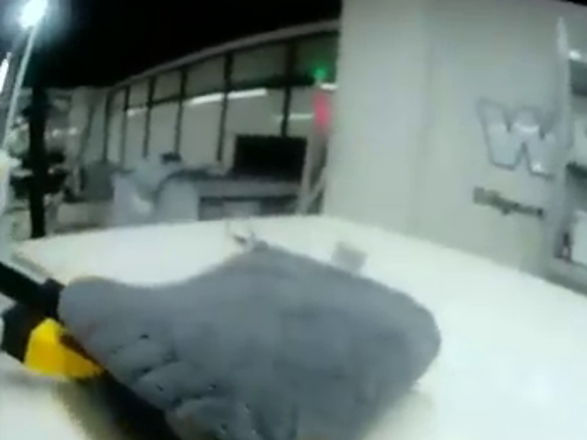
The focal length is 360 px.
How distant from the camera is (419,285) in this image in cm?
48.5

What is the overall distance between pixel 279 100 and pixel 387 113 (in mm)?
1744

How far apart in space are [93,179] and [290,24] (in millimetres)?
3349

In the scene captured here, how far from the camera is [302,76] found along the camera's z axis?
3.80 meters

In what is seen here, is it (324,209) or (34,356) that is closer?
(34,356)

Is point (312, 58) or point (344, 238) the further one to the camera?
point (312, 58)

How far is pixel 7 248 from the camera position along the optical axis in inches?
7.79

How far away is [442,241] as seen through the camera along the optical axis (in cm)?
248.5

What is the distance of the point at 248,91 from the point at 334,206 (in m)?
2.20

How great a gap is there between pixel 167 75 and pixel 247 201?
3643mm

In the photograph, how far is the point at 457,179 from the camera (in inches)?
94.62

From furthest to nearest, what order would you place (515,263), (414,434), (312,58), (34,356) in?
(312,58) → (515,263) → (414,434) → (34,356)

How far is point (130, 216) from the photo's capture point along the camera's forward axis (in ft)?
7.80

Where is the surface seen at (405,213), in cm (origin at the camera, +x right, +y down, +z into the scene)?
(83.1, -7.2, 257.6)

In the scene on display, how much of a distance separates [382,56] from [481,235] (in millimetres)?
1506

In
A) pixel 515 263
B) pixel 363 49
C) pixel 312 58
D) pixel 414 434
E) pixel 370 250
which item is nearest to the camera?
pixel 414 434

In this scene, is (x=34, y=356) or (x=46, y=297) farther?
(x=46, y=297)

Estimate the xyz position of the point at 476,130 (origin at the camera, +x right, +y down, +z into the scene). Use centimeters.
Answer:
(132.2, -69.4, 230.3)

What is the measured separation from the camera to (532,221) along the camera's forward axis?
2080mm

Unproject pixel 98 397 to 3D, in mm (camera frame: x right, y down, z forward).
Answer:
(-111, 99, 165)

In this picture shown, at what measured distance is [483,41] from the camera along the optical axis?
2.18 m

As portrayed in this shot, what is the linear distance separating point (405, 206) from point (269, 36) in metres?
2.61

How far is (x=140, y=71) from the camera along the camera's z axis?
5.20 metres
